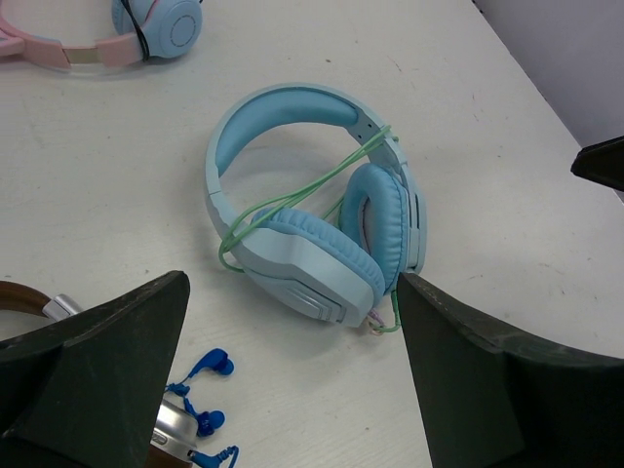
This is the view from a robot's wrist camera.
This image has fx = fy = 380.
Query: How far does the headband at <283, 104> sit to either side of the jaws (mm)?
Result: 15 millimeters to the left
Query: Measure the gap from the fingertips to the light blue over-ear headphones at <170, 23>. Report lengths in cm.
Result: 33.4 centimeters
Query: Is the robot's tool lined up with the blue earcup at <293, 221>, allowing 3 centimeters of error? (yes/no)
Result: no
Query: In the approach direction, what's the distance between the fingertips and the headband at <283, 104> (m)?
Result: 0.213 meters
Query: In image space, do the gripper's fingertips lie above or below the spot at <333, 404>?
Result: above
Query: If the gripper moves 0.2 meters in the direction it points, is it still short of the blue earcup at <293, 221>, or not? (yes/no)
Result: no
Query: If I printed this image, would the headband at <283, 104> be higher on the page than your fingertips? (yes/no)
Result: yes
